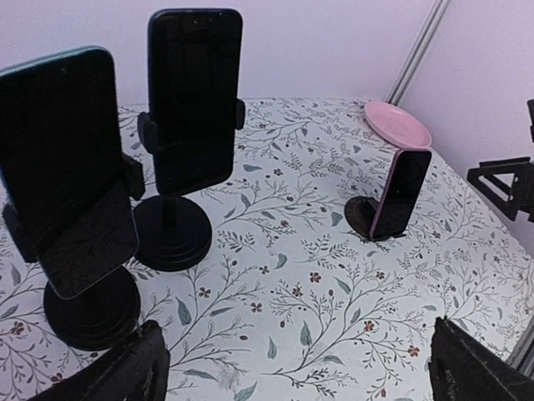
fingertip distance (the low black phone stand near (359, 208)) - 43.7 cm
jaw tips to the tall round-based stand near (174, 226) forward along the gripper's pointing direction - 24.6 cm
